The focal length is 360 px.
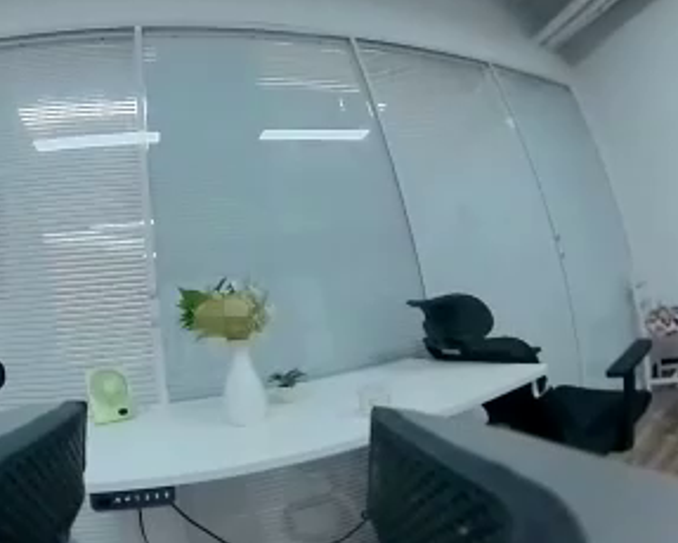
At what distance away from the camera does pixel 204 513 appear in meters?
1.03

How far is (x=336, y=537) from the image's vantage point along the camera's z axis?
1.23 metres

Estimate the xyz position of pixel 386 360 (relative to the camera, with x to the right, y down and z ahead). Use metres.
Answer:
(0.190, 0.343, 1.439)

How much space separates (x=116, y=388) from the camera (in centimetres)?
82.4

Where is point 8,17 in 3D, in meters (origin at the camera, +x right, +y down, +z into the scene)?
(-1.363, -1.133, 0.871)

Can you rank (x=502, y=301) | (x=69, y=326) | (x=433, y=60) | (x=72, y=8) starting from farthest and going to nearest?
(x=433, y=60)
(x=502, y=301)
(x=72, y=8)
(x=69, y=326)

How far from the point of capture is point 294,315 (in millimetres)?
1294

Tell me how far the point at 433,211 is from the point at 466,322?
672 mm

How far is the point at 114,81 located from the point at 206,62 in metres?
0.41

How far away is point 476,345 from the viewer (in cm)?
115.2

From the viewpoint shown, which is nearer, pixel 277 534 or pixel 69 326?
pixel 69 326

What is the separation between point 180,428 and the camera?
2.488 ft

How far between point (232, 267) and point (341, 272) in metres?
0.42

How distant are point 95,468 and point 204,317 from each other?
14.86 inches

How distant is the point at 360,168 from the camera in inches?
60.46

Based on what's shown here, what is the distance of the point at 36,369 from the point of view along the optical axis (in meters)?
0.85

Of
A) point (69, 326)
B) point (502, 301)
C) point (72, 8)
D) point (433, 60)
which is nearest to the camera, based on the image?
point (69, 326)

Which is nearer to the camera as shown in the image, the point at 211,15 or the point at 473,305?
the point at 473,305

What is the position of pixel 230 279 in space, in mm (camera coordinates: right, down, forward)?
(-372, 33, 1205)

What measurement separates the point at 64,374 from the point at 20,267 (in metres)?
0.40

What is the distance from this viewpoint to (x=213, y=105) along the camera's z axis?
128.0 cm

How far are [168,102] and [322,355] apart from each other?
45.23 inches

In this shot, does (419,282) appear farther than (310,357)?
Yes
